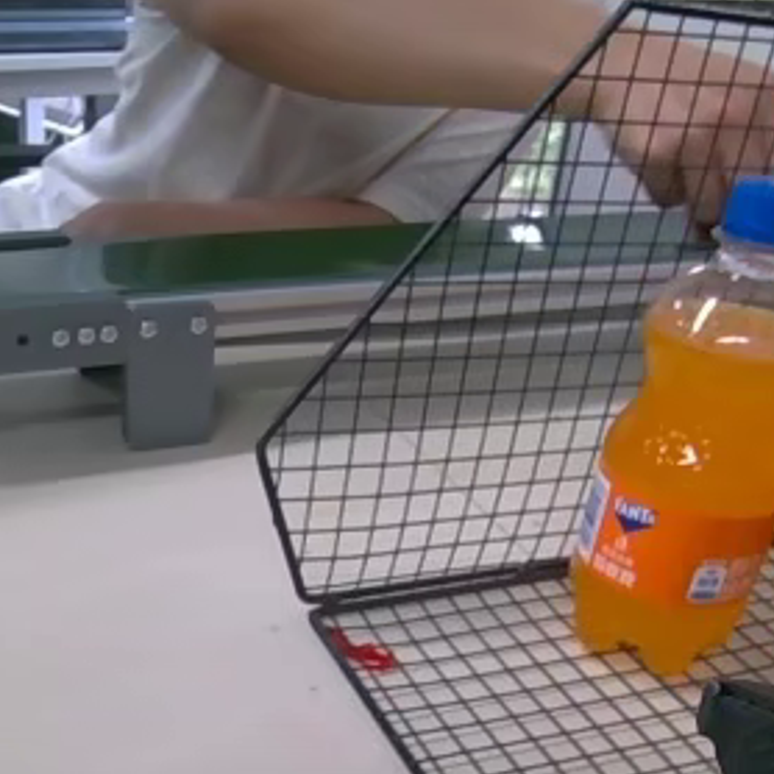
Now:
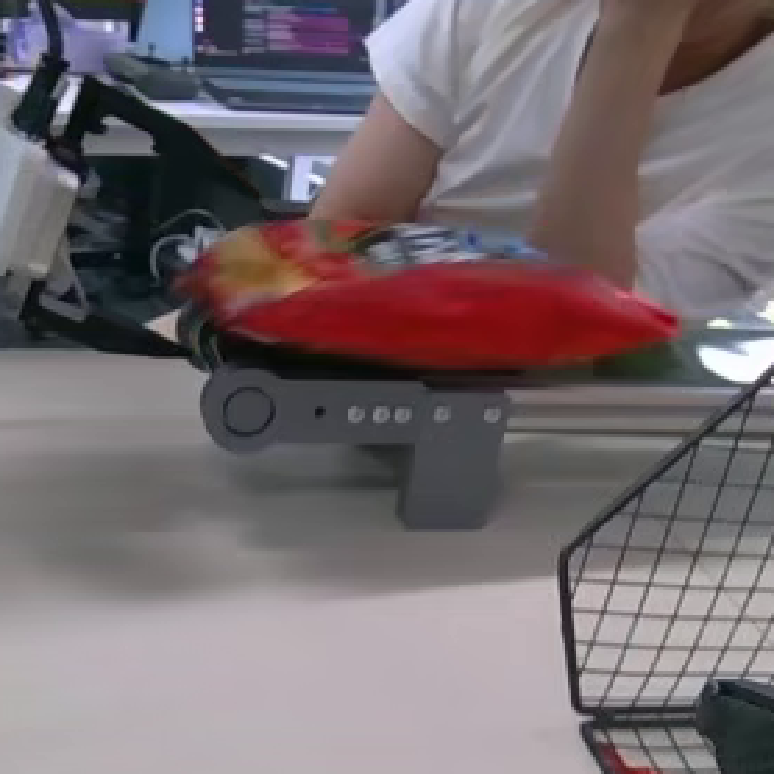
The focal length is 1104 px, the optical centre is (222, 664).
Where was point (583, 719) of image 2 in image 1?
[310, 608]
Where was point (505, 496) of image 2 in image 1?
[229, 408]
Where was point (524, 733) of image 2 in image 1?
[254, 627]
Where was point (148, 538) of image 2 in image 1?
out of view
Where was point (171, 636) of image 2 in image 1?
out of view
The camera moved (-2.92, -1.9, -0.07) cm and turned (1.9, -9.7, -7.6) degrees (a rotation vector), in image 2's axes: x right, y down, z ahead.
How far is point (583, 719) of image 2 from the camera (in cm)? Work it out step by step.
In image 1: (310, 608)
Lens distortion: small
With the camera's turn undone = (310, 608) rotated by (-1.9, 9.7, 7.6) degrees = (506, 669)
Shift in x = 506 - 583 = -77 px
Pixels from centre = 506 - 222 = 284 px
Depth = (focal length * move right - pixels from centre * move ahead) / shift = (1104 * (-2.92) - 284 * (-0.07)) / (-77) = (-3223.68 - (-19.88)) / (-77) = -3203.8 / (-77) = 41.6 cm
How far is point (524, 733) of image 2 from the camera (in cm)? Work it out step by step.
In image 1: (254, 627)
Lens distortion: small
With the camera's turn undone = (254, 627) rotated by (-1.9, 9.7, 7.6) degrees = (446, 680)
Shift in x = 446 - 524 = -78 px
Pixels from centre = 446 - 222 = 224 px
Depth = (focal length * move right - pixels from centre * move ahead) / shift = (1104 * (-2.92) - 224 * (-0.07)) / (-78) = (-3223.68 - (-15.68)) / (-78) = -3208 / (-78) = 41.1 cm
